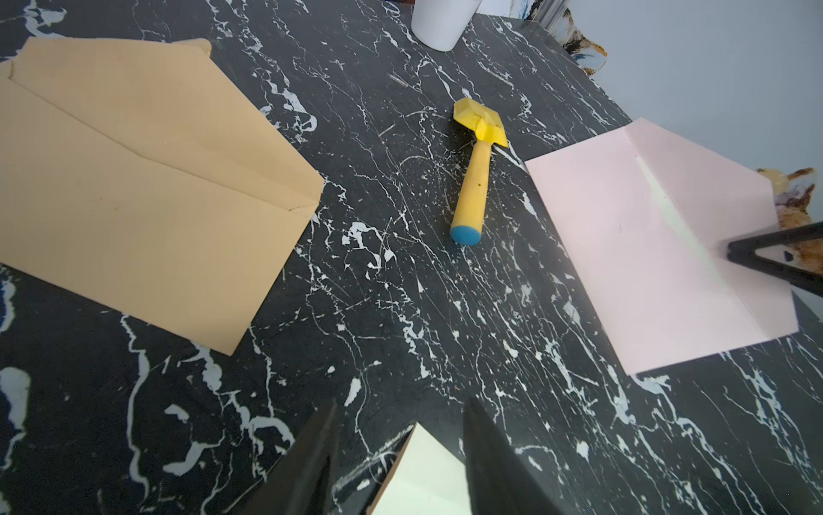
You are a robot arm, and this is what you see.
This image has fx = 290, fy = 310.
1. If each half of the frame held a separate inventory, which half's inventory, right or left, would contain the cream envelope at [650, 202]?
right
2. Which side edge of the image, right or left, would the cream envelope reach if pushed sideways along the longest route out?
left
